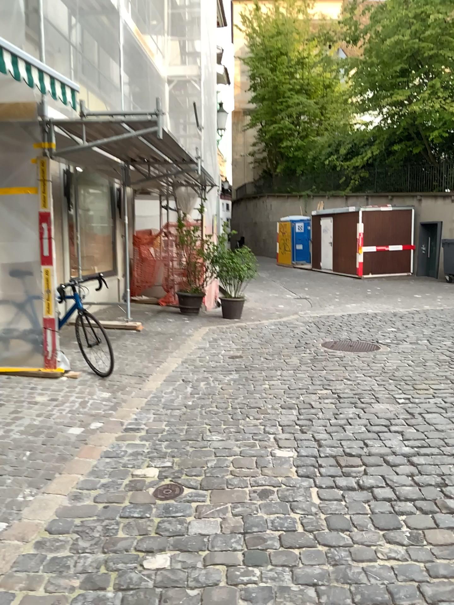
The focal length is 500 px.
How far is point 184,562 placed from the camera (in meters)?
2.23

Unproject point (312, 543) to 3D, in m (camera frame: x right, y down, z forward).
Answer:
(0.39, 1.13, 2.34)

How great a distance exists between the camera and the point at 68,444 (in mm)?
3395

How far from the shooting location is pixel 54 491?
111 inches

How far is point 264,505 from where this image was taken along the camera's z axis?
267 centimetres

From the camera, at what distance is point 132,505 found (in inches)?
106

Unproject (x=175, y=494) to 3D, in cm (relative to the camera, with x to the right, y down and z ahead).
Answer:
(-29, 107, 280)

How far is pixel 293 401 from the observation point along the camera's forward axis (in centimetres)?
427

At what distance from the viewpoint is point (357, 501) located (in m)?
2.70

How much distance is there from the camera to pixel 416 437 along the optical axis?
3482 mm

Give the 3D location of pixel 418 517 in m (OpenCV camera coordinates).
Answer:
(0.95, 1.09, 2.53)

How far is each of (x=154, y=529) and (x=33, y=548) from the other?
0.56 metres

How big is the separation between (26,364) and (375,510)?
11.9 ft

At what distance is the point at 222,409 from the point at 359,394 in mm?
1251

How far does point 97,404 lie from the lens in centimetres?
415
